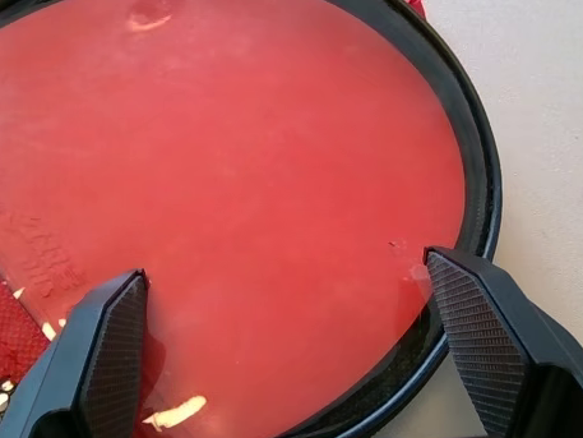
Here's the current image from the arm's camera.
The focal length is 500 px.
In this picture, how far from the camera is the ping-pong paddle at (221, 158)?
Around 134 mm.

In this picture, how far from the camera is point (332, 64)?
Around 152 mm.

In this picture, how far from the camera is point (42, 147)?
Around 128 mm.

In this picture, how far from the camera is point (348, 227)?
Around 131 mm.

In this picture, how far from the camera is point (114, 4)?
Around 153 mm.

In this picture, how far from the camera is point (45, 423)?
Around 71 mm.

